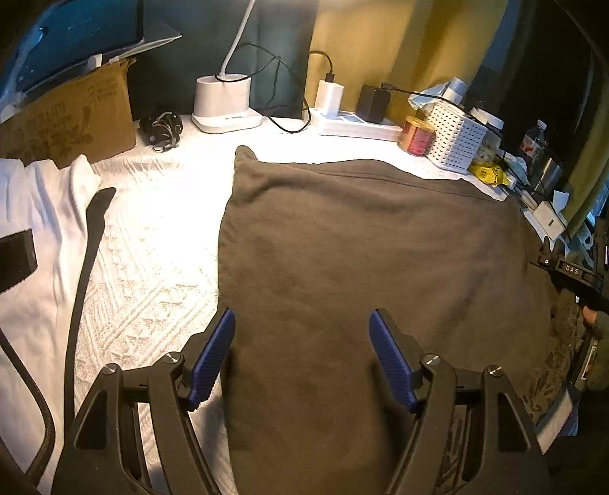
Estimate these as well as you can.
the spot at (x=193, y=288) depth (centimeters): 14
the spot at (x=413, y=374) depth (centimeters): 7
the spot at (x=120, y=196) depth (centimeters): 18
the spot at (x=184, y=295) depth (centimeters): 14
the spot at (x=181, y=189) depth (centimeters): 20
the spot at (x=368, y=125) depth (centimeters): 35
